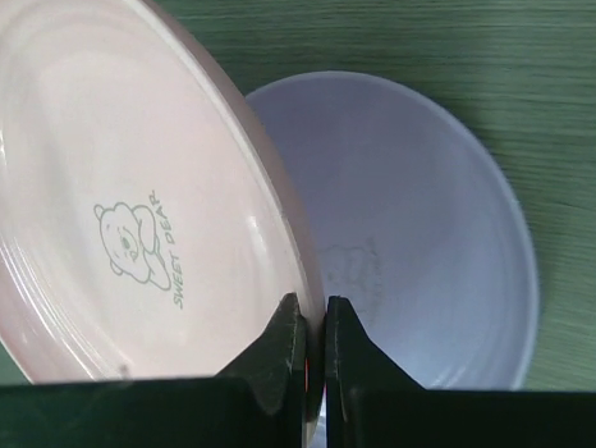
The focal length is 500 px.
Question: Locate a lilac plate with one point. Answer in JSON.
Answer: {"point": [417, 223]}

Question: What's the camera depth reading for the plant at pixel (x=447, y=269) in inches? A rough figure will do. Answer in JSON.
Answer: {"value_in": null}

Question: What distance is point (x=481, y=219) from the camera at in inches? A rough figure will do. Answer in JSON.
Answer: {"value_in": 8}

Question: How much distance separates the camera from point (x=97, y=120) in inches? A rough figure will do. Answer in JSON.
Answer: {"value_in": 7}

